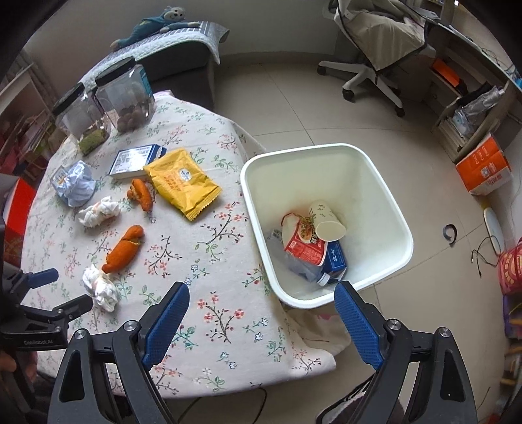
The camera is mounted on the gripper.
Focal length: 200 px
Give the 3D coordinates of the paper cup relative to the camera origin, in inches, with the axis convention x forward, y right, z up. 15.9, 5.5, 0.0
